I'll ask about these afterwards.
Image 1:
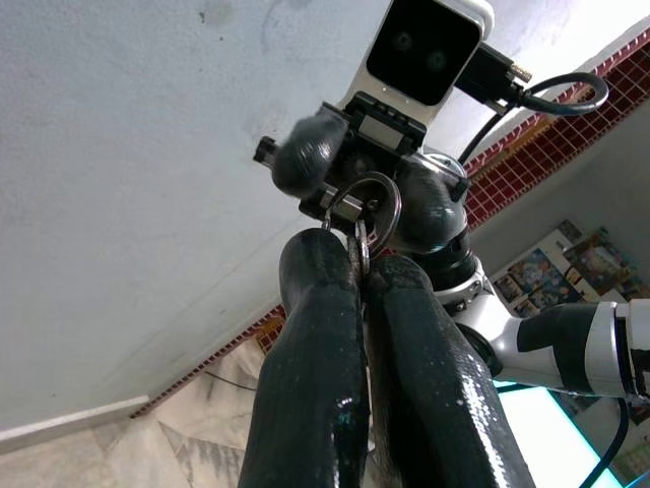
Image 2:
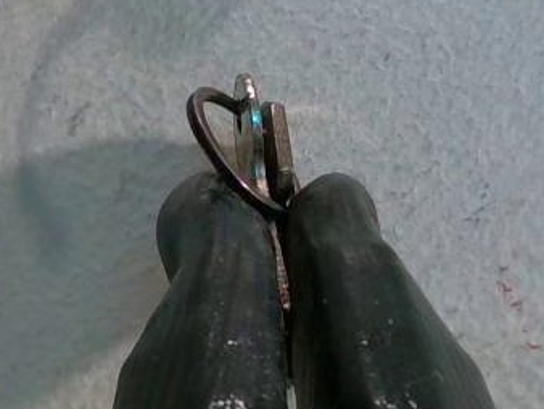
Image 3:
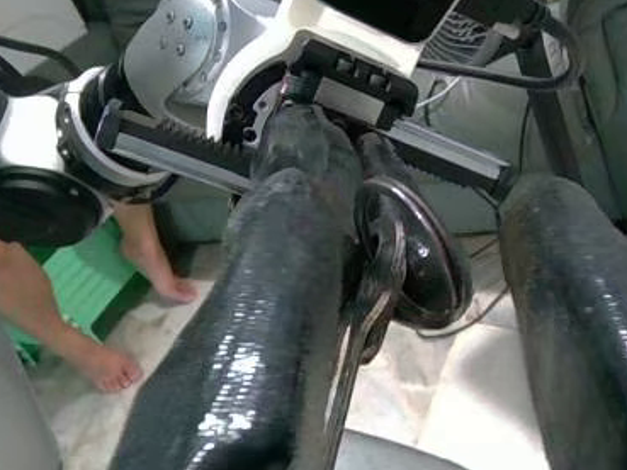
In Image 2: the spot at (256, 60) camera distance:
5.4 in
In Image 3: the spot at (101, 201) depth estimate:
14.3 in
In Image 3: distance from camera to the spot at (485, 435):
38.8 in
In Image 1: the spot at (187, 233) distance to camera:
24.2 in
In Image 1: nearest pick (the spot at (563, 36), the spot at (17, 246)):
the spot at (17, 246)
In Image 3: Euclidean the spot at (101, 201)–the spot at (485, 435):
30.7 in
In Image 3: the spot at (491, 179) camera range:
8.2 in
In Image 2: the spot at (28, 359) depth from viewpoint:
5.4 in
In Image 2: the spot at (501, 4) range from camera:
5.2 in
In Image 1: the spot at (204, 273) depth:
30.7 in
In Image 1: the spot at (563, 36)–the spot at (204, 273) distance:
32.7 in
